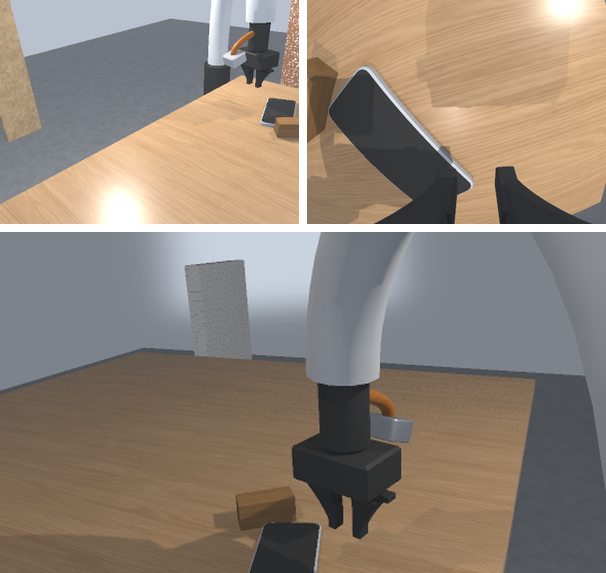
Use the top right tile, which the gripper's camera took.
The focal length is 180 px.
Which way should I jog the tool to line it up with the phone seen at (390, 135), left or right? Left
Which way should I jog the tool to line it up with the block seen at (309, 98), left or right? Left
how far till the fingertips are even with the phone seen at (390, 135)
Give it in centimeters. 5.0 cm
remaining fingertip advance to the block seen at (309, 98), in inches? 1.0 in
